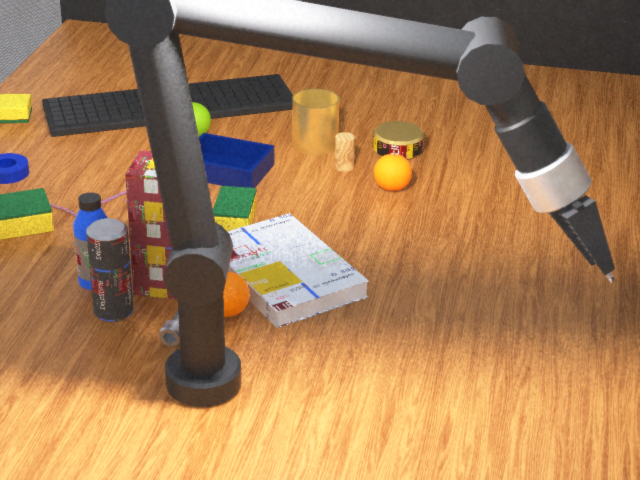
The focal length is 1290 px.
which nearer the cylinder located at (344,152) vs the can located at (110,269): the can
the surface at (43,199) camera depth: 1.91 m
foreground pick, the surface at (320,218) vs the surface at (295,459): the surface at (295,459)
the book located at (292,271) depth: 1.78 m
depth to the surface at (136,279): 1.75 m
